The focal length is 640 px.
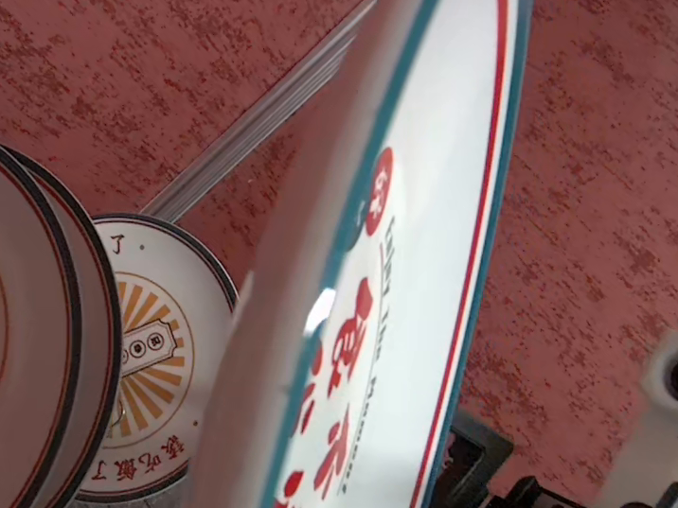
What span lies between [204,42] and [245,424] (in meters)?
0.74

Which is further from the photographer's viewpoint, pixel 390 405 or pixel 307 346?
pixel 390 405

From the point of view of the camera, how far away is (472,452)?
0.30 metres

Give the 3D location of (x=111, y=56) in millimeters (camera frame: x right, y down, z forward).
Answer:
(-245, -200, 665)

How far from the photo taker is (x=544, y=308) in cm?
79.1

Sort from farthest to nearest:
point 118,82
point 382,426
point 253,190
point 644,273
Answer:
point 253,190 > point 644,273 > point 118,82 > point 382,426

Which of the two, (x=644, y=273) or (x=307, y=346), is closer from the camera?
(x=307, y=346)

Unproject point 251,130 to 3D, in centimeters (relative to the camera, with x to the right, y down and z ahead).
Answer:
(-12.9, -16.1, 90.9)

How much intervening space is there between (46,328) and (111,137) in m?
0.59

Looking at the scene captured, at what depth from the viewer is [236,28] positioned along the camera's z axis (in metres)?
0.77

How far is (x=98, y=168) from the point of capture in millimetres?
783

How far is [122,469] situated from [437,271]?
0.26m

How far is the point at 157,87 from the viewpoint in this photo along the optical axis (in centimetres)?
74.8

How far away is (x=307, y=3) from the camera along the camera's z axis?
825mm

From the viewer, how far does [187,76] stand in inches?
30.29

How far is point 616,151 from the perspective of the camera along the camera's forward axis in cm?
81.7

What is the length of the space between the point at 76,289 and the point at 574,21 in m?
0.78

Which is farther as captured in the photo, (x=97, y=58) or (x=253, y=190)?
(x=253, y=190)

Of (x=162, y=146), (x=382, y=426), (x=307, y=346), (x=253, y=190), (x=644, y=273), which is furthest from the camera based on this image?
(x=253, y=190)

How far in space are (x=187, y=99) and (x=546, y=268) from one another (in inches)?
17.90

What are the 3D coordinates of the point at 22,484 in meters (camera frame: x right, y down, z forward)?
(-0.103, 0.071, 0.188)

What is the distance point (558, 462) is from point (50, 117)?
2.126 ft

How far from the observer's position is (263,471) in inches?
2.60
